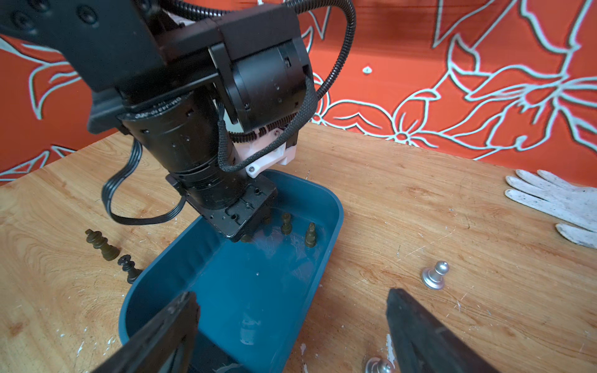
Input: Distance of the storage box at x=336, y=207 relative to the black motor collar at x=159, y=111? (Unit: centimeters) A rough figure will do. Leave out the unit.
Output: 22
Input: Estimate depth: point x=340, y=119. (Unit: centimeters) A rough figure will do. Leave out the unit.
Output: 59
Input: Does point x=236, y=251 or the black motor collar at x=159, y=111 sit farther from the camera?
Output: point x=236, y=251
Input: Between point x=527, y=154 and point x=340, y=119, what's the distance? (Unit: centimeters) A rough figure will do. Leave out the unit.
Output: 40
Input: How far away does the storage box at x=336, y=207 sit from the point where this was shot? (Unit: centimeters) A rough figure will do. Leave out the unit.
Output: 29
